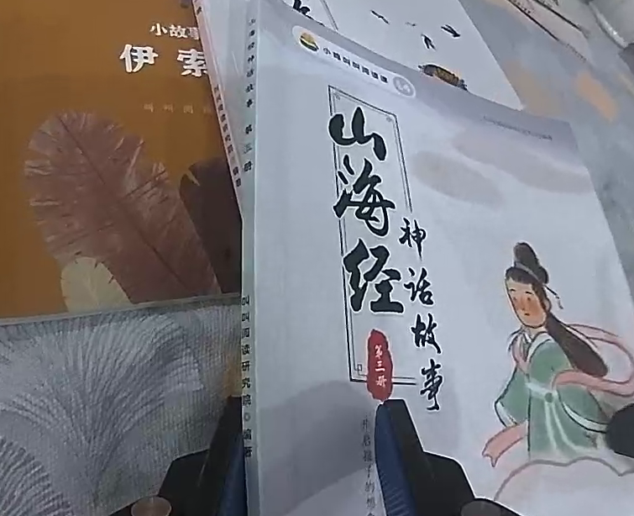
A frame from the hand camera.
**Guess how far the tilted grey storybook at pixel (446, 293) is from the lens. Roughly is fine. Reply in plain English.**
From the viewpoint of this photo, the tilted grey storybook at pixel (446, 293) is 0.16 m away.

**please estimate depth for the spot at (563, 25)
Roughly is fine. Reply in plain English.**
Measured from the camera, the spot at (563, 25) is 0.39 m away.

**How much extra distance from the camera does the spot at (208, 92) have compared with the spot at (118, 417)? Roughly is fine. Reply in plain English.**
Along the optical axis, the spot at (208, 92) is offset behind the spot at (118, 417) by 0.05 m.

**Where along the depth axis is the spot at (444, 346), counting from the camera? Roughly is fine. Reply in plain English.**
The depth of the spot at (444, 346) is 0.16 m.

